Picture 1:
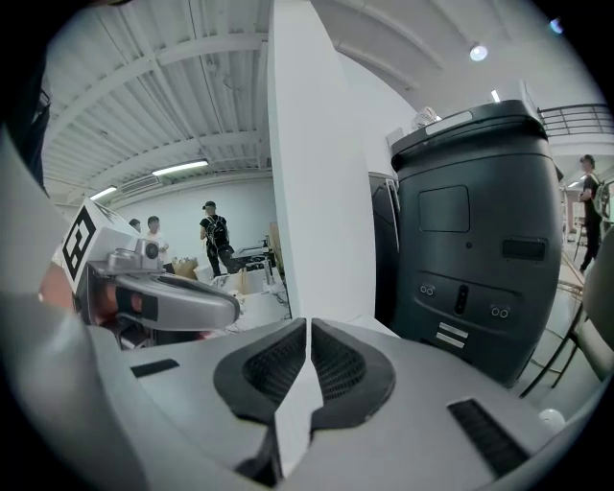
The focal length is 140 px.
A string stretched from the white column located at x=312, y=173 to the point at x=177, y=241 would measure 4.49 metres.
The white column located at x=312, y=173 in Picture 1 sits 0.31 metres from the camera.
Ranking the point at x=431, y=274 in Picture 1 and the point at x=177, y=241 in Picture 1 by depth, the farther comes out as the point at x=177, y=241 in Picture 1.
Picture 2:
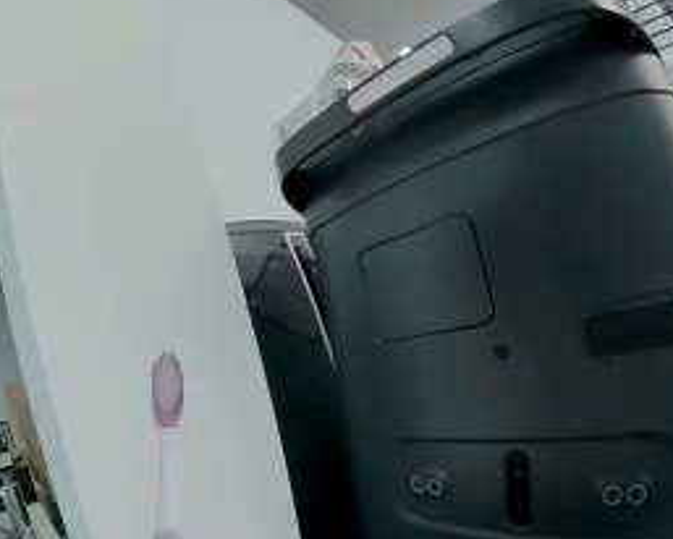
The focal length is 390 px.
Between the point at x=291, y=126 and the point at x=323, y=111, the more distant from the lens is the point at x=291, y=126.
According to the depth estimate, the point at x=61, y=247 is 0.31 metres from the camera.
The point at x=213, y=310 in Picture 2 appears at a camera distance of 0.41 metres.
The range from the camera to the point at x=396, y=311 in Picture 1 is 0.51 metres.
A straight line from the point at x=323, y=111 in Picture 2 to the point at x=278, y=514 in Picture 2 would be 0.48 metres long.
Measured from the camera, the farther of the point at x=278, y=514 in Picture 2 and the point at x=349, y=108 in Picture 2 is the point at x=349, y=108 in Picture 2.
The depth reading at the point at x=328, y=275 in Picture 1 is 0.35 metres.
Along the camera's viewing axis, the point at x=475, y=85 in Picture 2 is 0.44 metres out.
